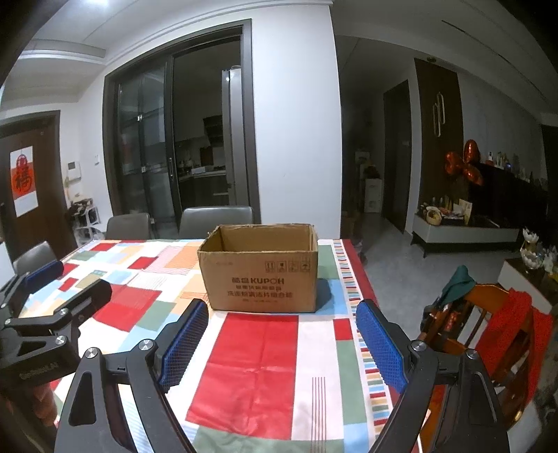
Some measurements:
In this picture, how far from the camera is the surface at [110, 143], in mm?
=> 1439mm or so.
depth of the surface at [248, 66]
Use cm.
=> The camera is 114.3cm from the surface at [248, 66].
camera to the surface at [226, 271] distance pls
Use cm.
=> I'd estimate 40.4cm.
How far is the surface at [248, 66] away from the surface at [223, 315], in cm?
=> I'd say 156.5cm.
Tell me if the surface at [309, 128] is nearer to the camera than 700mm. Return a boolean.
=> false
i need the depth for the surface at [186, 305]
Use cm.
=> Roughly 47.0cm from the viewpoint.
